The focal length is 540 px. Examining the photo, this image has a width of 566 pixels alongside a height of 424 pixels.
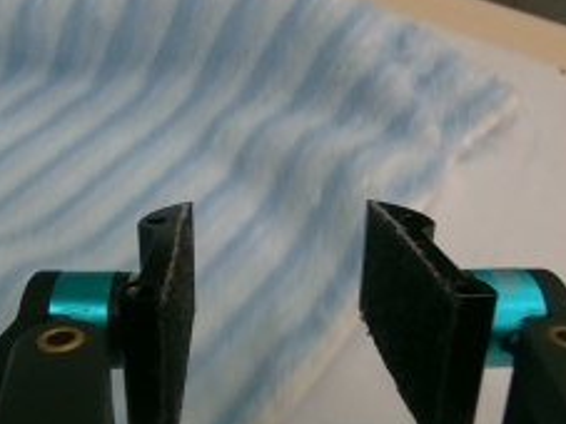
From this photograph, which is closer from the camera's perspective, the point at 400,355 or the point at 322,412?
the point at 400,355

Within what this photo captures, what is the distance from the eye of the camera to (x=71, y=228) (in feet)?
0.586

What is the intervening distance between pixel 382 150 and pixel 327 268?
0.201 ft

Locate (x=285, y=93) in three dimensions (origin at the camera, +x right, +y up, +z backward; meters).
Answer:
(0.000, 0.050, -0.233)

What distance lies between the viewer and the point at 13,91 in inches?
8.55

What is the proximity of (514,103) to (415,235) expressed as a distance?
178mm

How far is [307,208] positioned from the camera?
195 mm

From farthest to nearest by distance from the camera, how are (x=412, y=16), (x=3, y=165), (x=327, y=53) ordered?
(x=412, y=16) → (x=327, y=53) → (x=3, y=165)

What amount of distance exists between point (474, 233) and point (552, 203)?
0.117 feet

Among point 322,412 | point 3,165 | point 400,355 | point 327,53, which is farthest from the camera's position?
point 327,53

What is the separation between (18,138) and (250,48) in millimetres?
104

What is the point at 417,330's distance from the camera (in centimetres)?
8.5

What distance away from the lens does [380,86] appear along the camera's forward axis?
0.774ft

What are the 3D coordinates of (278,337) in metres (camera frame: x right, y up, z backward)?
(-0.002, -0.038, -0.163)

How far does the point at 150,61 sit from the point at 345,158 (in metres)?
0.098

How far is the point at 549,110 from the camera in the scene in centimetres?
24.4

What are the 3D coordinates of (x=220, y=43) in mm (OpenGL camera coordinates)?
(-28, 74, -239)

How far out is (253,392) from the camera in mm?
152

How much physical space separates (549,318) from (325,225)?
0.118 metres

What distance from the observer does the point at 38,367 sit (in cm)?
5.8

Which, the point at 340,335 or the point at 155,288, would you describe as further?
the point at 340,335

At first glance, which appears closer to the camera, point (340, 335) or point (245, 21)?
point (340, 335)

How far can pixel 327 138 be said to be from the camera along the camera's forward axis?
21.9 centimetres
